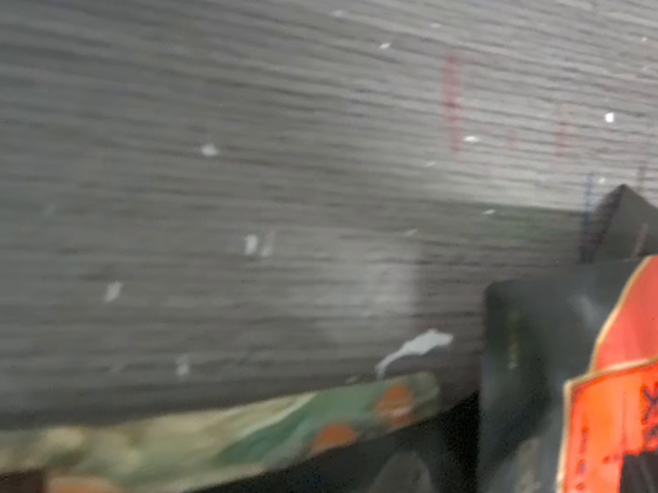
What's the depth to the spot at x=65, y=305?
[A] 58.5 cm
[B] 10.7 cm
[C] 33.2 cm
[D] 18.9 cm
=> [B]
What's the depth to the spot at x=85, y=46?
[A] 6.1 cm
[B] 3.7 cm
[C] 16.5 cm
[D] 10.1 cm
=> [D]
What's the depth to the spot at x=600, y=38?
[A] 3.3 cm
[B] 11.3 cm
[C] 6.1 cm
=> [B]
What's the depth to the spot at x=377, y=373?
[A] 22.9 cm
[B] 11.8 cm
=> [B]
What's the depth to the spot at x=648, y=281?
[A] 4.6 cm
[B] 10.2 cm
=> [B]
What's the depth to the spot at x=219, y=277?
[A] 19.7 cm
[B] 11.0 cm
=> [B]
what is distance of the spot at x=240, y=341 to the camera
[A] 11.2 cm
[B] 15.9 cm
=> [A]
